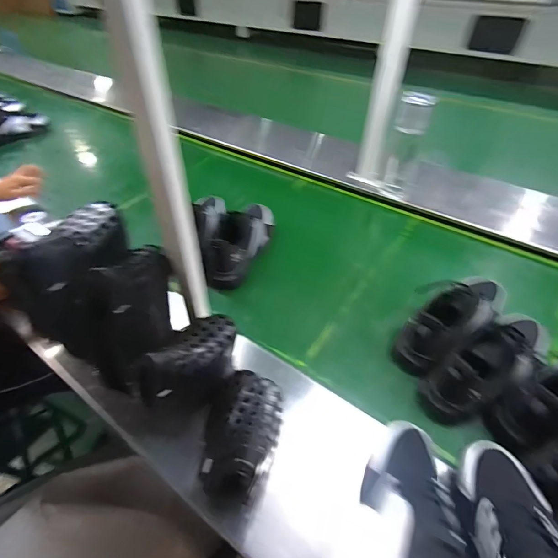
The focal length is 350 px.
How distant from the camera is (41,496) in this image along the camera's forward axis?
74.7 cm

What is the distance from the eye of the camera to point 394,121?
856mm

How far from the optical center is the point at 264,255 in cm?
79.7

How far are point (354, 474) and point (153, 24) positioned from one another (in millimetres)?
555

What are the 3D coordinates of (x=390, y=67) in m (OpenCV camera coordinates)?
(0.253, -0.486, 0.806)

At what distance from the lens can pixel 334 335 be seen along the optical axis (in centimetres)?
65.9

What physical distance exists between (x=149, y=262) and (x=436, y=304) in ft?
1.507

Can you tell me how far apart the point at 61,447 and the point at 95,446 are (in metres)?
0.119

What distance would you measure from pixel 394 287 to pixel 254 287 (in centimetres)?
29.7

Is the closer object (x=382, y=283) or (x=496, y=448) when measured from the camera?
(x=496, y=448)

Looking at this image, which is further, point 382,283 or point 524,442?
point 382,283

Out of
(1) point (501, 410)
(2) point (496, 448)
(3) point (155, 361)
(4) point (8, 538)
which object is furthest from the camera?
(4) point (8, 538)

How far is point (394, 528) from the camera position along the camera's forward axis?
1.141 feet

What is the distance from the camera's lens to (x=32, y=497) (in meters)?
0.769

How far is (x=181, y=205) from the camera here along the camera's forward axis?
0.406 m

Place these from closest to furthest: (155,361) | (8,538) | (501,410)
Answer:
(155,361) → (501,410) → (8,538)

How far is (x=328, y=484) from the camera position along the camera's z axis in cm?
48.2

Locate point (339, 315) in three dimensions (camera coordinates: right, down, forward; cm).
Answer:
(11.5, 6.9, 69.0)

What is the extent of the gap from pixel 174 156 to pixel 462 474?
50.2 cm

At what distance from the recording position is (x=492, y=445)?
45.0cm

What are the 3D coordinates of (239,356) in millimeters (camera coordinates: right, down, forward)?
(-66, 125, 565)

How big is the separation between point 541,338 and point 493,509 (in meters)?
0.344

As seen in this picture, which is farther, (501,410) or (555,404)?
(501,410)
